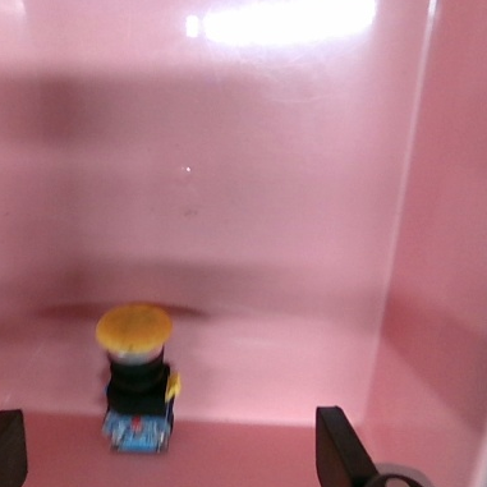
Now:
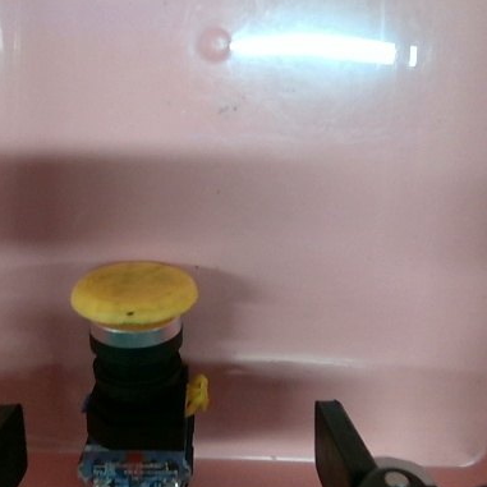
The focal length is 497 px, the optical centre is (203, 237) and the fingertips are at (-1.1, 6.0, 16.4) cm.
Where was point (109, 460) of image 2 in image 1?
[121, 422]
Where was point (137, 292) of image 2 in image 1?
[135, 331]
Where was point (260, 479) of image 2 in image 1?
[215, 433]
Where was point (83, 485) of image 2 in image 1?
[105, 437]
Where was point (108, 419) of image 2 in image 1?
[118, 400]
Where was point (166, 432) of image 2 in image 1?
[153, 409]
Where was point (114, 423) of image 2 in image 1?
[122, 402]
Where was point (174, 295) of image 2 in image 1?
[157, 333]
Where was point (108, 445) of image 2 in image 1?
[120, 412]
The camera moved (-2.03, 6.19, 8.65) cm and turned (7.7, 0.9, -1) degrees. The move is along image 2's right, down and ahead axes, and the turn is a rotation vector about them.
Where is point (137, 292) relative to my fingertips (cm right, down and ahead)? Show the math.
Same point in image 1: (135, 331)
Lens distortion: small
Corrected for the turn = (135, 331) rotated by (-7.7, -0.9, 1) degrees = (122, 401)
Disparity in y = 401 - 292 = 109 px
Pixels from centre = 401 - 237 = 164 px
Depth = (focal length * move down - pixels from centre * move ahead) / disparity = (497 * 6.19 - 164 * 8.65) / 109 = (3076.43 - 1418.6) / 109 = 1657.83 / 109 = 15.2 cm
Right of the camera = (x - centre x) * depth / focal length = (137 - 203) * 15.2 / 497 = -2.0 cm
Down from the camera = (y - centre y) * depth / focal length = (292 - 237) * 15.2 / 497 = 1.7 cm
Offset = (right, down, depth) - fingertips = (-2.0, 1.7, 15.2) - (-1.1, 6.0, 16.4) = (-0.9, -4.3, -1.2) cm
Between the fingers? no
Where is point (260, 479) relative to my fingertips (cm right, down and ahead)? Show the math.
Same point in image 1: (215, 433)
Lens distortion: small
Corrected for the turn = (215, 433) rotated by (-7.7, -0.9, 1) degrees = (203, 515)
Disparity in x = 203 - 260 = -57 px
Pixels from centre = 203 - 203 = 0 px
Depth = (focal length * move right - pixels from centre * move ahead) / disparity = (497 * (-2.03) - 0 * 8.65) / (-57) = (-1008.91 - 0) / (-57) = -1008.91 / (-57) = 17.7 cm
Right of the camera = (x - centre x) * depth / focal length = (260 - 203) * 17.7 / 497 = 2.0 cm
Down from the camera = (y - centre y) * depth / focal length = (479 - 237) * 17.7 / 497 = 8.6 cm
Offset = (right, down, depth) - fingertips = (2.0, 8.6, 17.7) - (-1.1, 6.0, 16.4) = (3.1, 2.6, 1.3) cm
Between the fingers? no
